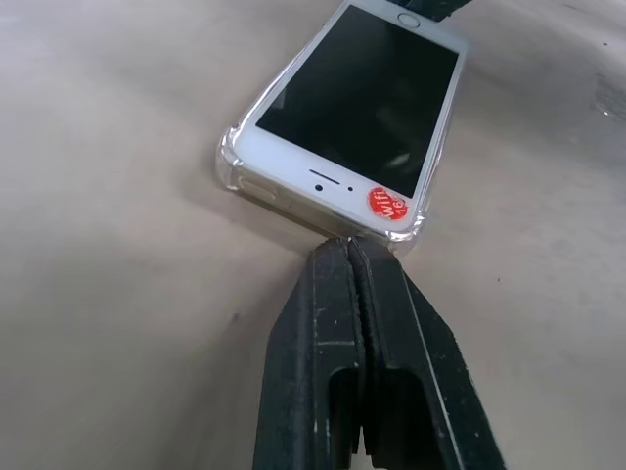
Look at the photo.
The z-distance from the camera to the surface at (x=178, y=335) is 0.082 m.
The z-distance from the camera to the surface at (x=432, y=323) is 0.064 m.
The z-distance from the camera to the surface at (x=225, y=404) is 0.077 m.
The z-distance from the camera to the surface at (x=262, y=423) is 0.052 m.
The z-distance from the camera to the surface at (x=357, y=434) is 0.064 m.
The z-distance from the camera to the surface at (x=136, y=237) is 0.091 m.
